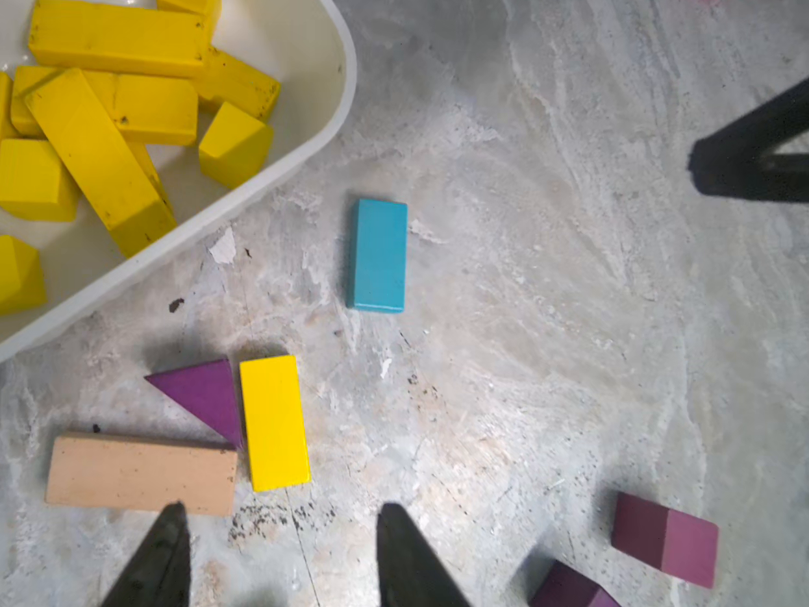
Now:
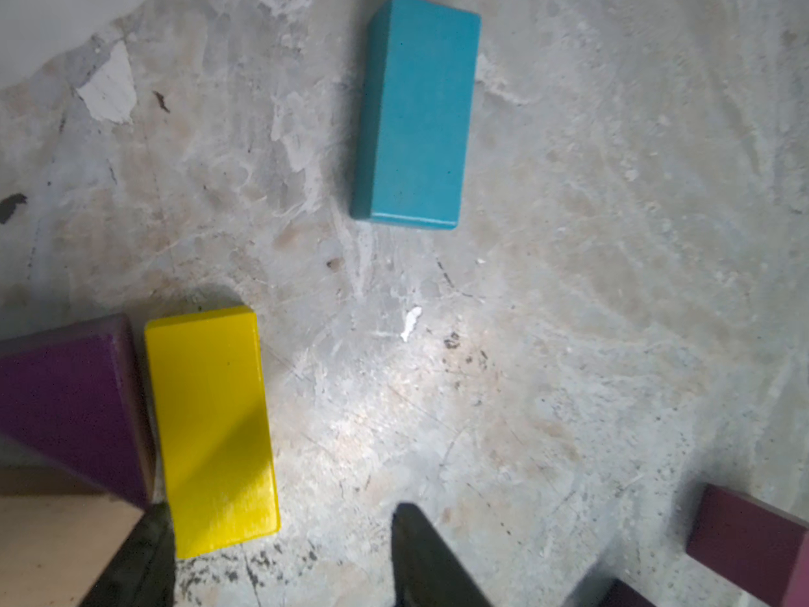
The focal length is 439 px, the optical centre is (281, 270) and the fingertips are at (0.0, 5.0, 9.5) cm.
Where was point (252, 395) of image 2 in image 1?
[295, 405]
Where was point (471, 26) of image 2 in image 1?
[402, 208]
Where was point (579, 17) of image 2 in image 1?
[472, 196]
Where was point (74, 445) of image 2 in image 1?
[211, 412]
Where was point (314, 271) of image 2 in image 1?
[327, 337]
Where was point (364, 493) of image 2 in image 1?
[363, 474]
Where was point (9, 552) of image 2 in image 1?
[170, 477]
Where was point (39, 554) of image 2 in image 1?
[184, 480]
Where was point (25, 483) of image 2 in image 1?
[176, 443]
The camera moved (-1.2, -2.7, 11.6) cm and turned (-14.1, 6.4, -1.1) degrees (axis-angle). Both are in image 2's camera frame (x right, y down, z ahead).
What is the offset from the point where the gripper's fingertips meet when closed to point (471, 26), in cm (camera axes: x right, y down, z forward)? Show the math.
Match in image 1: (402, 208)
Lens distortion: small
Corrected for the turn = (402, 208) rotated by (14.1, -6.4, 1.1) degrees = (359, 96)
Disparity in x = 359 - 471 = -112 px
Pixels from centre = 359 - 281 = 78 px
Depth = (focal length · move right - pixels from centre · move ahead) / disparity = (439 · (-1.2) - 78 · 11.6) / (-112) = (-526.8 - 904.8) / (-112) = -1431.6 / (-112) = 12.8 cm
Right of the camera ≈ 5.6 cm
Down from the camera ≈ -6.7 cm
Offset = (right, down, depth) - fingertips = (5.6, -6.7, 12.8) - (0.0, 5.0, 9.5) = (5.6, -11.7, 3.3) cm
Would closing now pinch that exact spot? no
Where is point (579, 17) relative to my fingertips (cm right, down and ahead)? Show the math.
Match in image 1: (472, 196)
Lens distortion: small
Corrected for the turn = (472, 196) rotated by (14.1, -6.4, 1.1) degrees = (430, 87)
Disparity in x = 430 - 579 = -149 px
Pixels from centre = 430 - 281 = 149 px
Depth = (focal length · move right - pixels from centre · move ahead) / disparity = (439 · (-1.2) - 149 · 11.6) / (-149) = (-526.8 - 1728.4) / (-149) = -2255.2 / (-149) = 15.1 cm
Right of the camera ≈ 10.3 cm
Down from the camera ≈ -8.2 cm
Offset = (right, down, depth) - fingertips = (10.3, -8.2, 15.1) - (0.0, 5.0, 9.5) = (10.3, -13.2, 5.6) cm
Would closing now pinch that exact spot? no
